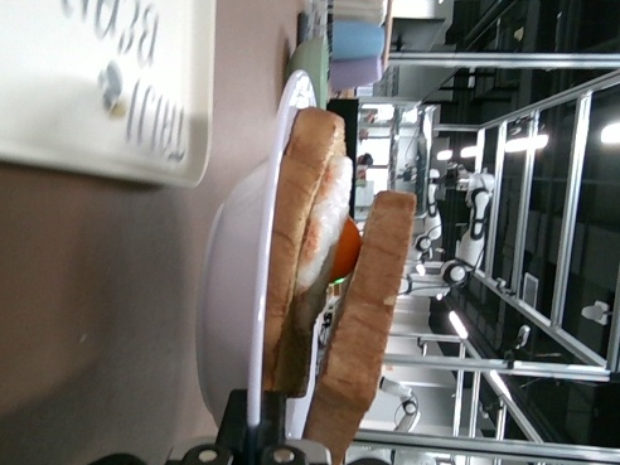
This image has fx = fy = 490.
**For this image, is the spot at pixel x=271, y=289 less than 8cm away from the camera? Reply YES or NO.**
NO

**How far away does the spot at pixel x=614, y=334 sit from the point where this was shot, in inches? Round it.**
72in

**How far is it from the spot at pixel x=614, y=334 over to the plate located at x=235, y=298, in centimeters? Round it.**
207cm

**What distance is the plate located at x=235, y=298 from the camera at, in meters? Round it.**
0.16m

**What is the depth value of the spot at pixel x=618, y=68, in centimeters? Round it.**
191cm

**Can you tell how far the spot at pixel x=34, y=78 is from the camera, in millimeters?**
154mm

